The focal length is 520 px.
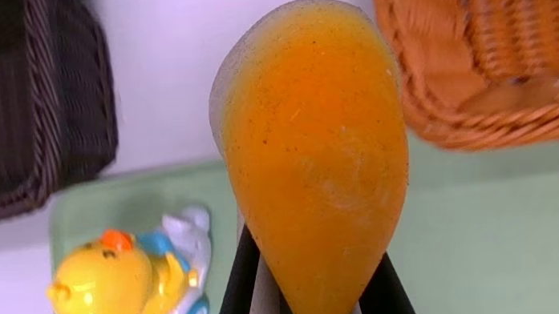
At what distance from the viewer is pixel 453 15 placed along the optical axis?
0.31 meters

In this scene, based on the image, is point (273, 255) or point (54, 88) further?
point (54, 88)

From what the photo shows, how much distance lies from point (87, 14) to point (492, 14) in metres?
0.29

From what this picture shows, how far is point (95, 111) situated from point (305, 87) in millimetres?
353

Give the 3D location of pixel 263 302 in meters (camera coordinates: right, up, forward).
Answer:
(-0.003, -0.023, 0.082)

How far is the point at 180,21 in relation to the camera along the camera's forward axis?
41.3cm

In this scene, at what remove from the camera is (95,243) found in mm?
288

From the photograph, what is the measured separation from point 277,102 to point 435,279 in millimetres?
275

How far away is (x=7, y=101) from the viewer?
0.46 meters

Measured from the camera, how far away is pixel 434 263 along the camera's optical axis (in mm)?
313

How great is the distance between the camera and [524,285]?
29.4 centimetres

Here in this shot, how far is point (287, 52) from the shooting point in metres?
0.07

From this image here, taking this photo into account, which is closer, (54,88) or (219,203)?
(54,88)

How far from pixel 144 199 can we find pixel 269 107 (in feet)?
1.15

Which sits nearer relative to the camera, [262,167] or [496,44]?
[262,167]

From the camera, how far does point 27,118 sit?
17.63 inches

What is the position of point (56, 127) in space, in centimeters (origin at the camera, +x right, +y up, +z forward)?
(-13.8, 1.8, 31.7)

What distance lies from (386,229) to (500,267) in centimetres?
26.2

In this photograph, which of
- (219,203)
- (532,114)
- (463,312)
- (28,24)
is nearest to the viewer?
(532,114)

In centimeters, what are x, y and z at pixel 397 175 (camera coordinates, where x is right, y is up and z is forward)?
(1.5, -0.3, 6.8)

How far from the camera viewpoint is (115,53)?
43.4cm

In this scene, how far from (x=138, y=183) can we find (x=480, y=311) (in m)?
0.26

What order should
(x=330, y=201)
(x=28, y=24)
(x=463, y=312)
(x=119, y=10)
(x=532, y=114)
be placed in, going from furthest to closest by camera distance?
1. (x=119, y=10)
2. (x=28, y=24)
3. (x=463, y=312)
4. (x=532, y=114)
5. (x=330, y=201)
